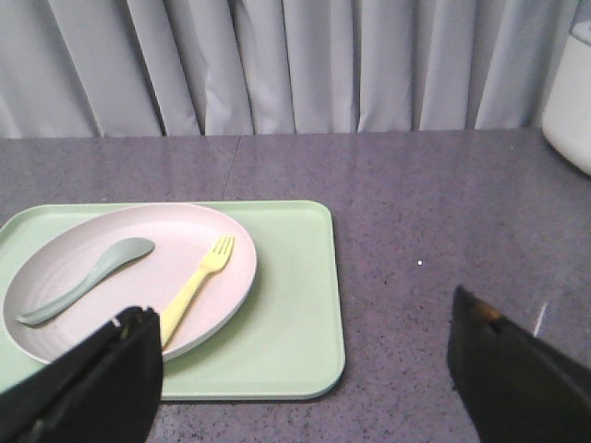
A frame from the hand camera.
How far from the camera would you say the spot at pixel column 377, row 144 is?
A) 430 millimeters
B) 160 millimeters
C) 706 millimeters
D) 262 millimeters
C) 706 millimeters

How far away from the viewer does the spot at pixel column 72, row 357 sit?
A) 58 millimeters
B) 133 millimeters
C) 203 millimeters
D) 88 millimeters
D) 88 millimeters

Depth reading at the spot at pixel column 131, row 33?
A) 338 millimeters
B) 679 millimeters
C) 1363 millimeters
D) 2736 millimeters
B) 679 millimeters

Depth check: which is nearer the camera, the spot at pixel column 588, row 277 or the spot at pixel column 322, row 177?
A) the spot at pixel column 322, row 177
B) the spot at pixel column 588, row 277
B) the spot at pixel column 588, row 277

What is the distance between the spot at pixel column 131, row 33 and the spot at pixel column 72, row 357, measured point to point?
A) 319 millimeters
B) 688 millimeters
B) 688 millimeters

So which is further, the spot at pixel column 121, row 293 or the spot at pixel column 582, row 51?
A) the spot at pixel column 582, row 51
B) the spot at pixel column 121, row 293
A) the spot at pixel column 582, row 51

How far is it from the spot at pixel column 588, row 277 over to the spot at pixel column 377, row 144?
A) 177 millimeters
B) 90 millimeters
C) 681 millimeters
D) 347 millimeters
D) 347 millimeters

